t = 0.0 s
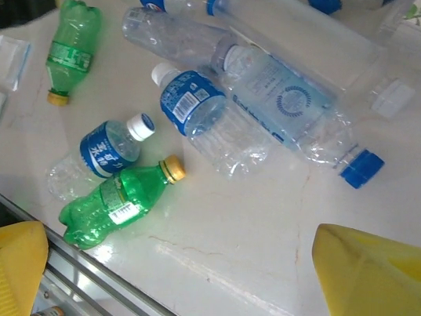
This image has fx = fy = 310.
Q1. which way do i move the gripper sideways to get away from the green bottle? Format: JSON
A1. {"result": "right"}

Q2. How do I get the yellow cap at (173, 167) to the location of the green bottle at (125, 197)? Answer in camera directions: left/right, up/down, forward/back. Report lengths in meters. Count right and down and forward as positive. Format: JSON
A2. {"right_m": -0.052, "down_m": 0.033, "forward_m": -0.010}

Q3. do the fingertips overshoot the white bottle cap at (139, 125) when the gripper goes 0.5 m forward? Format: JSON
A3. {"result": true}

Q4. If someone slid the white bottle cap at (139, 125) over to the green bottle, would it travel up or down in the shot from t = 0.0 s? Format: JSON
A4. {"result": "down"}

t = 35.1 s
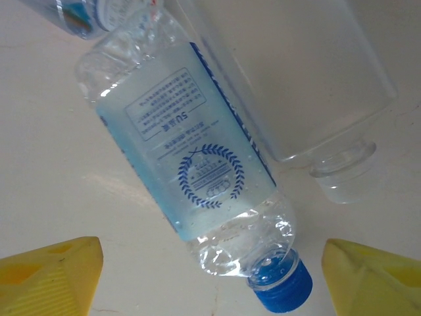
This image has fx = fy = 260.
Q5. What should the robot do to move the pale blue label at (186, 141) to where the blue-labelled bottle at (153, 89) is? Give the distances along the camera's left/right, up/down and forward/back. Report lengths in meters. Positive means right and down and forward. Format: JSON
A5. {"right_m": -0.014, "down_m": -0.022, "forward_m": -0.001}

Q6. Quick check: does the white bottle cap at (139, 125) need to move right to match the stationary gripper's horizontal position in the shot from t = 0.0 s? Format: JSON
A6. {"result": true}

